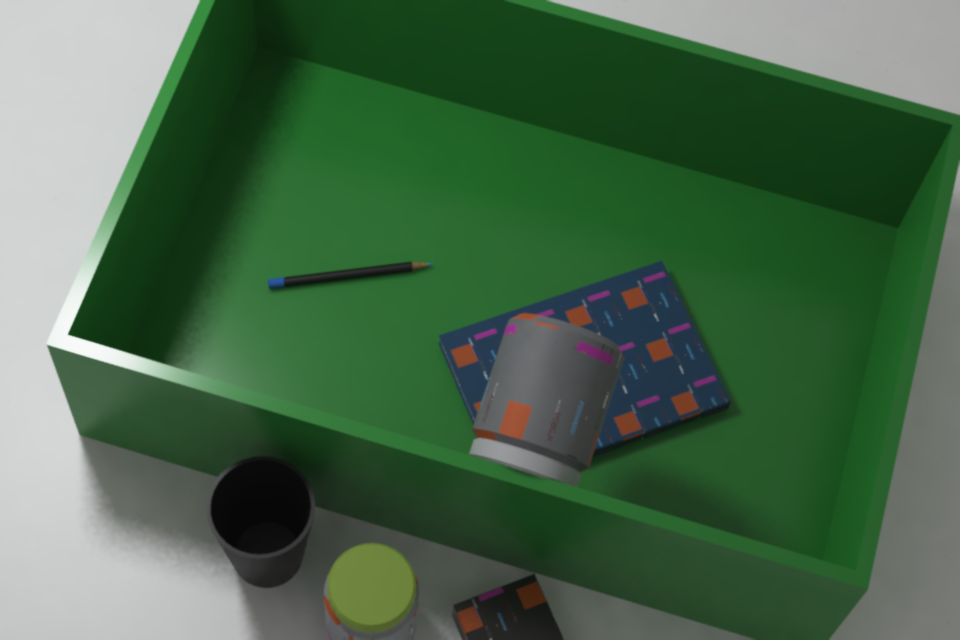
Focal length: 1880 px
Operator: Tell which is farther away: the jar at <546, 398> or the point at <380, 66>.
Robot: point at <380, 66>
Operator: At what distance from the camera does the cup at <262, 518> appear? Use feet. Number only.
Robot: 4.8
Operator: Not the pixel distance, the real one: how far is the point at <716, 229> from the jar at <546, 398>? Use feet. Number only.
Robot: 1.1
